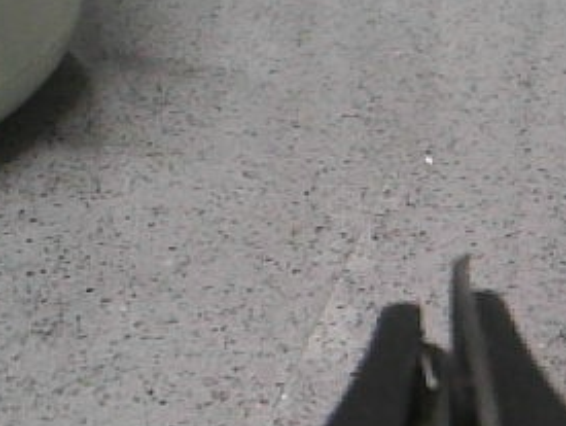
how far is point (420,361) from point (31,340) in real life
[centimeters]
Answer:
approx 28.0 cm
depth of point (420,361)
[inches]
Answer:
I'd say 3.9 in.
